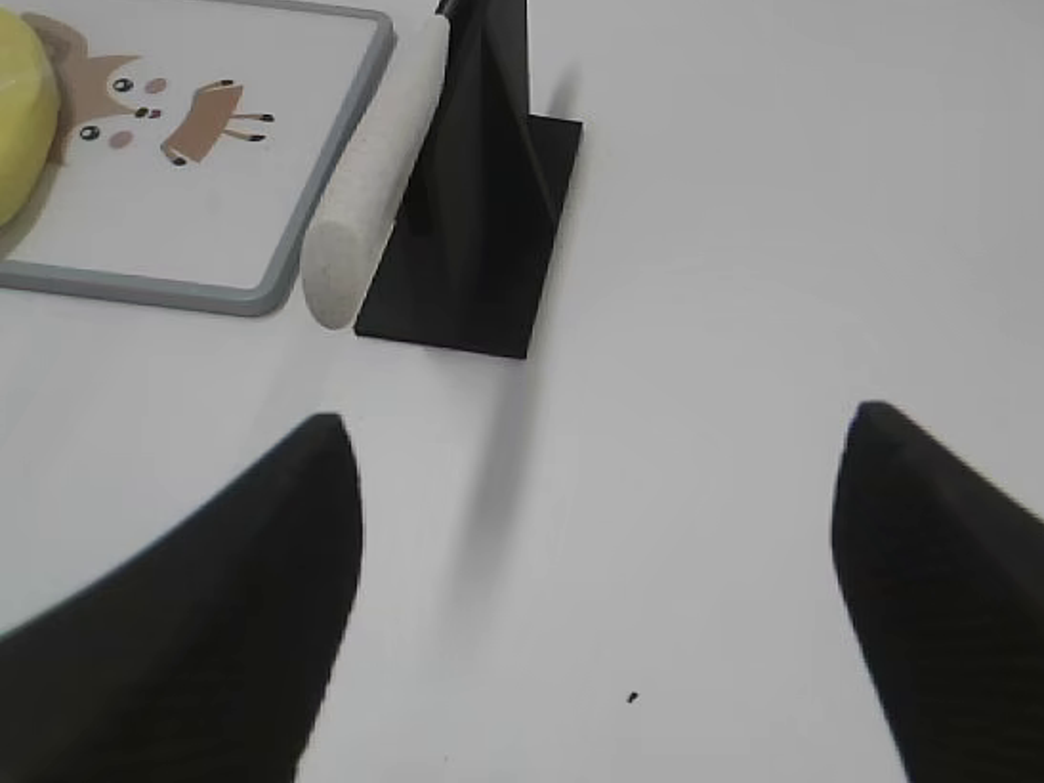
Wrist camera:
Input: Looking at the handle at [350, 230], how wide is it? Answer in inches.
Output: Close to 0.8in.
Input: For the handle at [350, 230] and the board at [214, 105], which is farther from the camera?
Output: The board lies farther out.
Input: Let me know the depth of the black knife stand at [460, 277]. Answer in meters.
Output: It's about 0.394m away.
